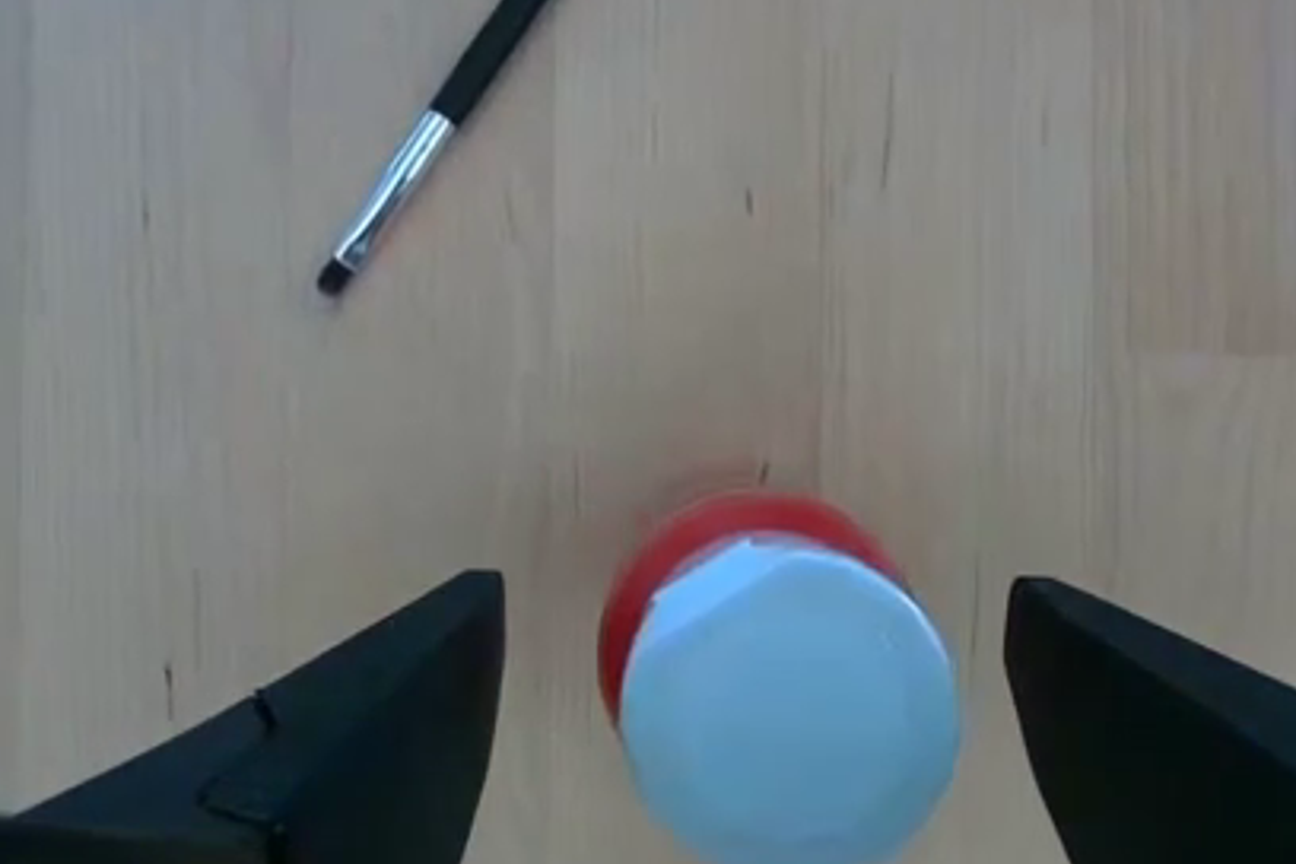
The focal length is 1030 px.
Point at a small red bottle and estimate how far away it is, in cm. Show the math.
Position in the image: (760, 690)
Opposite edges: (635, 784), (913, 599)
Size in pixels = √((913 - 635)² + (784 - 599)²) = 334 px
Physical size ≈ 2.6 cm
Depth = focal length × physical size / size in pixels = 1030 × 2.6 / 334 = 8.0 cm
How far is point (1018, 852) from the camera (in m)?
0.18
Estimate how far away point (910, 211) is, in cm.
17.8
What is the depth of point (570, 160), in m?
0.18
